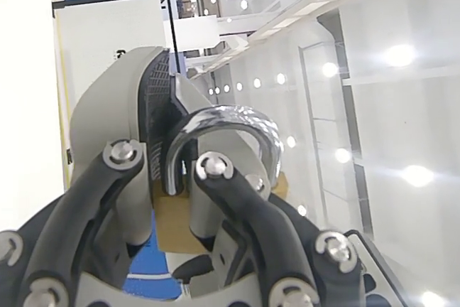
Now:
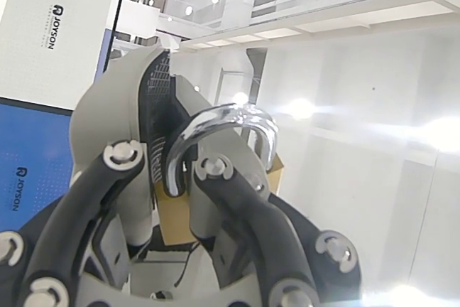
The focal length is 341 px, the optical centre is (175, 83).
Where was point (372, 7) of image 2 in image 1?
out of view
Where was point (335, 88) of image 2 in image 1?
[430, 20]
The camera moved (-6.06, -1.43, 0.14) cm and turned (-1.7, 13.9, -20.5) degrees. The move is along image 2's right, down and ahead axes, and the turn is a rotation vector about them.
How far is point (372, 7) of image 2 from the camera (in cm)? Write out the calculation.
Same point in image 1: out of view, so can't triangulate
Depth by eye: about 548.9 cm
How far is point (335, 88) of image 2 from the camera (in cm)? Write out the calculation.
Same point in image 1: (430, 20)
Lens distortion: too large to triangulate
Depth by eye: about 699.7 cm
